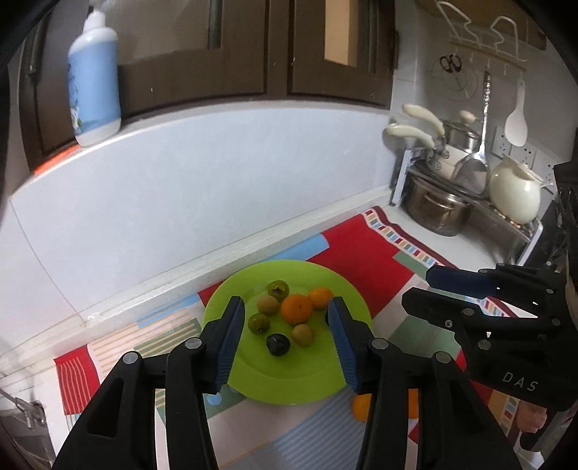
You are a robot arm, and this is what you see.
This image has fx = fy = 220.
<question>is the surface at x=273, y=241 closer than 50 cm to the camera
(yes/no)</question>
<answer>Yes</answer>
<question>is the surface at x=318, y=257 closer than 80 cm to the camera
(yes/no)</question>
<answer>Yes</answer>
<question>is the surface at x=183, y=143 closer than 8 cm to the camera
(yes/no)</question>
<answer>No</answer>
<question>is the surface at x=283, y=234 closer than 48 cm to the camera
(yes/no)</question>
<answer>Yes</answer>
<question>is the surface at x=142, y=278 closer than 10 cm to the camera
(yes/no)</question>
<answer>No</answer>
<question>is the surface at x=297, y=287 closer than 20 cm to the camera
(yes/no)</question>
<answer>No</answer>
